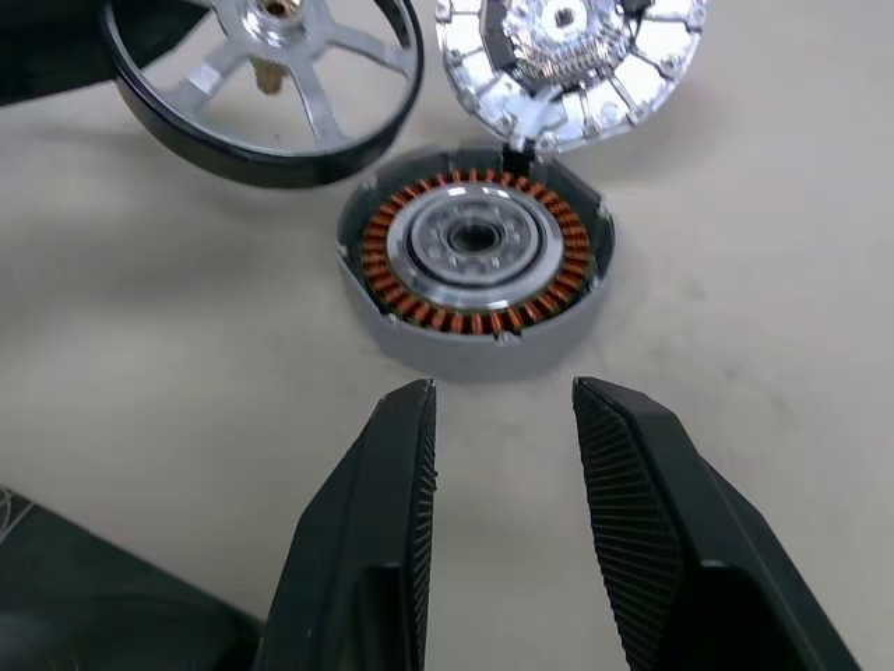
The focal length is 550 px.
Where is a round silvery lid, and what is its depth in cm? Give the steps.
Pixel: (560, 76)
Opposite edges: (447, 76), (682, 76)
Apparent span = 682 - 447 = 235 px
Physical span: about 8.1 cm
Distance = focal length * physical span / apparent span = 550 * 8.1 / 235 = 19.0 cm
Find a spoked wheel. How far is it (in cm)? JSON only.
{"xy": [281, 35], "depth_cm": 16.1}
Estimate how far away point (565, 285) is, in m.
0.173
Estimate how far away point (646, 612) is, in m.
0.068
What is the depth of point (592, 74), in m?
0.192
